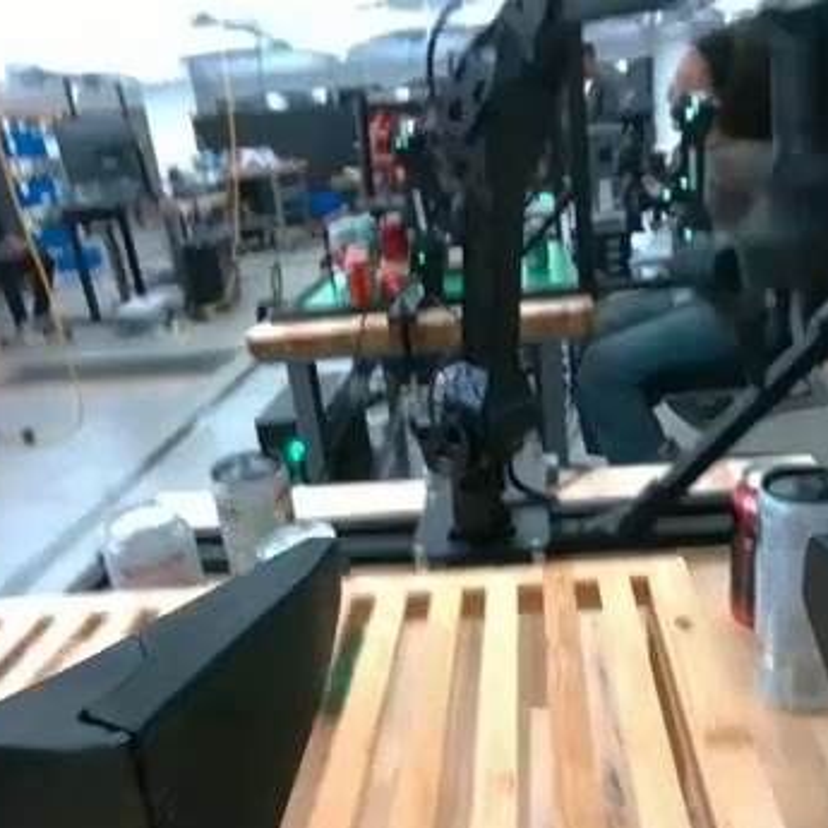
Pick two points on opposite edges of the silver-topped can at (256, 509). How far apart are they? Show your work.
Physical size ≈ 5.2 cm
Edges: (220, 517), (290, 503)
Size in pixels = √((290 − 220)² + (517 − 503)²) = 71 px
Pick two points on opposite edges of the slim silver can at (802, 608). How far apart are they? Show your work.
Physical size ≈ 16.1 cm
Edges: (798, 709), (808, 466)
Size in pixels = √((808 − 798)² + (709 − 466)²) = 243 px
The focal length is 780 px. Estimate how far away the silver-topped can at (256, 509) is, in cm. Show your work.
Depth = focal length × physical size ÷ size in pixels = 780 × 5.2 ÷ 71 = 57.1 cm
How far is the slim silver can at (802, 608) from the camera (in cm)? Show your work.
Depth = focal length × physical size ÷ size in pixels = 780 × 16.1 ÷ 243 = 51.7 cm
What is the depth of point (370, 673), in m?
0.334
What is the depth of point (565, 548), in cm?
73.3
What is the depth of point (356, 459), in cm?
234.5
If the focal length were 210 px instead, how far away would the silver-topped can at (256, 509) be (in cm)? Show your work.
Depth = focal length × physical size ÷ size in pixels = 210 × 5.2 ÷ 71 = 15.4 cm
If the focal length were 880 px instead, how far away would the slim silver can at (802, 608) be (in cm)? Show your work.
Depth = focal length × physical size ÷ size in pixels = 880 × 16.1 ÷ 243 = 58.3 cm
